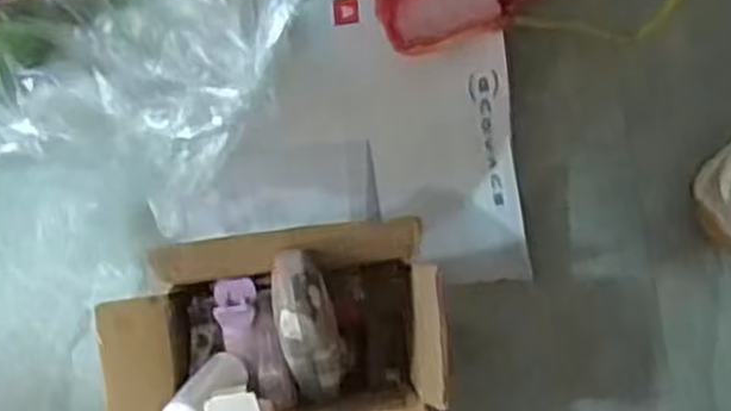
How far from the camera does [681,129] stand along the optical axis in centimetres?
75.9

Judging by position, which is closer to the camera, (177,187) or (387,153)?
(177,187)

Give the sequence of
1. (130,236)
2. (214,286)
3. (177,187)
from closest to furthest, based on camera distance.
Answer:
(177,187) < (214,286) < (130,236)

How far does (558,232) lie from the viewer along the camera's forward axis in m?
0.761

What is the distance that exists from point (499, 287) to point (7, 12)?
0.421 m

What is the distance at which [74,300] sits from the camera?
73.6cm

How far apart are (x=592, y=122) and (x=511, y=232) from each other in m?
0.112

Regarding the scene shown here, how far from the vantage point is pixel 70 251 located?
29.26 inches

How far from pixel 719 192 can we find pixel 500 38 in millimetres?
197

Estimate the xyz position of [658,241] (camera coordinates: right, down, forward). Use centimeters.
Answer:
(23.2, 3.1, 75.7)

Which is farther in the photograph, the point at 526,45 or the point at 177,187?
the point at 526,45

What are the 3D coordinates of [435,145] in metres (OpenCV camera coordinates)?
(0.053, -0.045, 0.739)

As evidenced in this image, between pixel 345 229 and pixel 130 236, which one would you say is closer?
pixel 345 229

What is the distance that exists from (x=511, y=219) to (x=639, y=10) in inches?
8.91

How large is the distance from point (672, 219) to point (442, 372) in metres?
0.275

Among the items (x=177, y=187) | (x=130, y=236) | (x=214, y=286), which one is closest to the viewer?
(x=177, y=187)

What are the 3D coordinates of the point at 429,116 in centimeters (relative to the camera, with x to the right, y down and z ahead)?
(4.8, -6.8, 73.8)

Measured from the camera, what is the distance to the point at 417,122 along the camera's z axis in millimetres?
741

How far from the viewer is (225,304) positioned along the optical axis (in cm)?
64.2

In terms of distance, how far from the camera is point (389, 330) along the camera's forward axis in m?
0.726

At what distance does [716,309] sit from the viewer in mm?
756

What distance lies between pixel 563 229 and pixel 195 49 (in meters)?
0.370

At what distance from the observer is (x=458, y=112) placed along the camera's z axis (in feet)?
2.399
